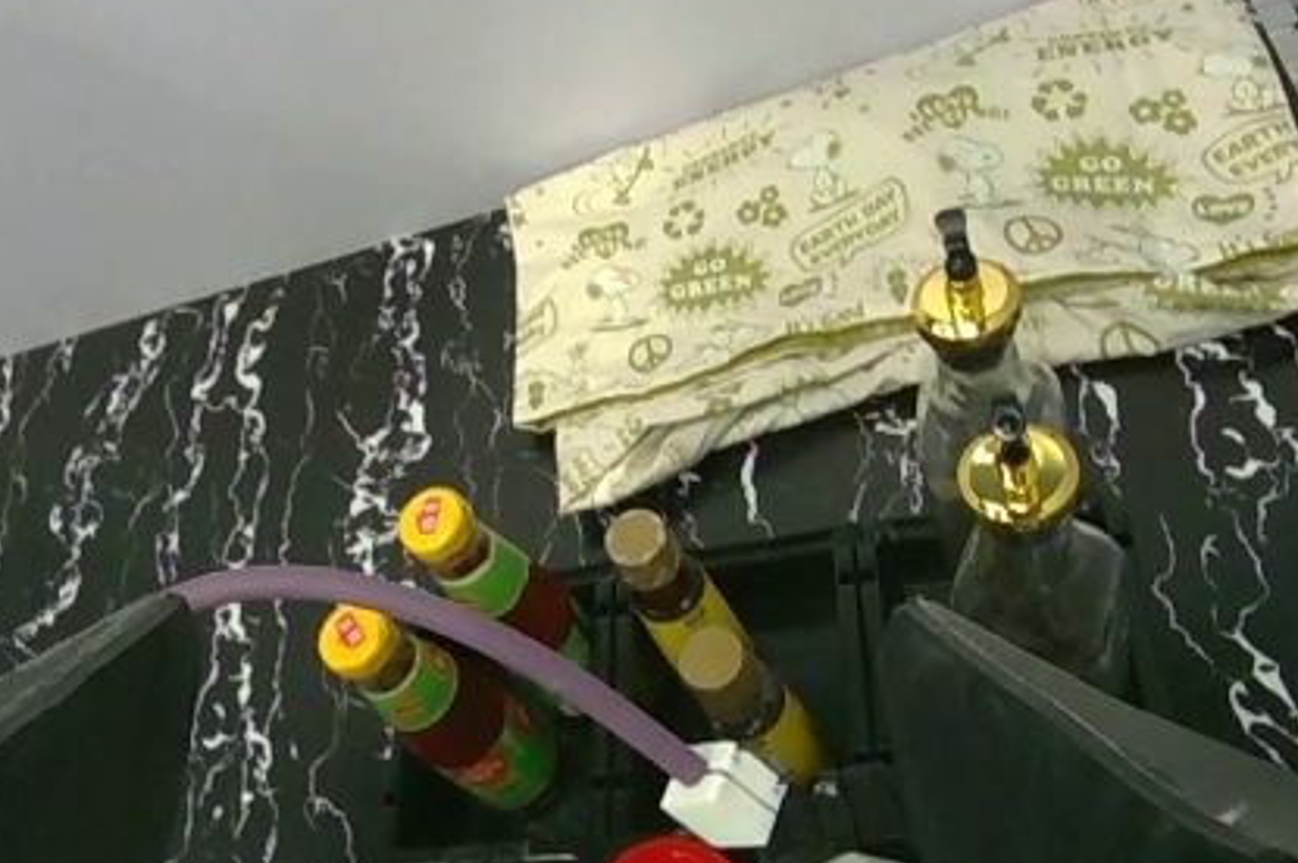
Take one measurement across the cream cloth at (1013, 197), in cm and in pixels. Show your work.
Physical span ≈ 46.7 cm
Endpoints: (518, 332), (1293, 122)
Apparent span = √((1293 − 518)² + (332 − 122)²) = 803 px
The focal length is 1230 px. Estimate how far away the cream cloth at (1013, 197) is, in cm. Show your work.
Depth = focal length × physical span / apparent span = 1230 × 46.7 / 803 = 71.5 cm
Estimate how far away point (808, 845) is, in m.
0.264
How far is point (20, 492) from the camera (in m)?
0.973
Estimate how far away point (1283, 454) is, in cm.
60.8
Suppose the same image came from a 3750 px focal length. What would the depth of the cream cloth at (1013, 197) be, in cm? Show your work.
Depth = focal length × physical span / apparent span = 3750 × 46.7 / 803 = 218.1 cm
